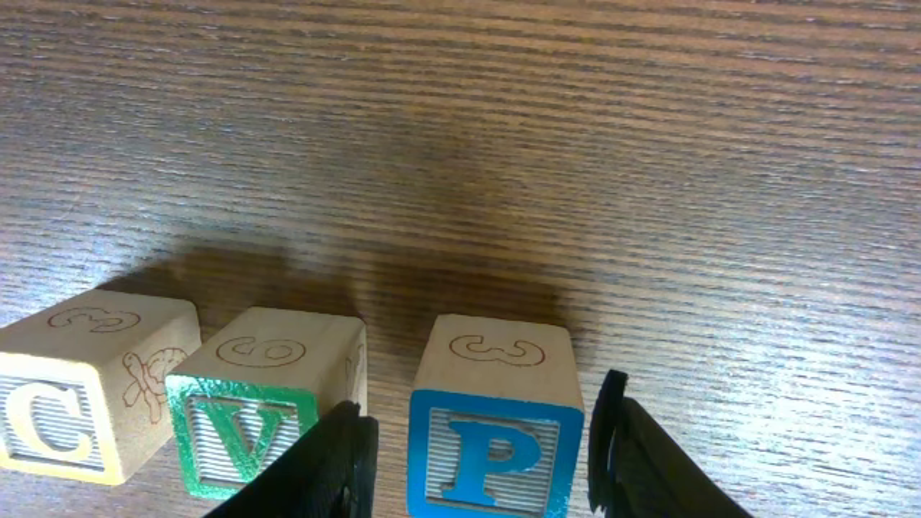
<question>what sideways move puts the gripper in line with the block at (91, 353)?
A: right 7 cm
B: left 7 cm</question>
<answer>B</answer>
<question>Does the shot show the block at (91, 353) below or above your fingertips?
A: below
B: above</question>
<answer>B</answer>
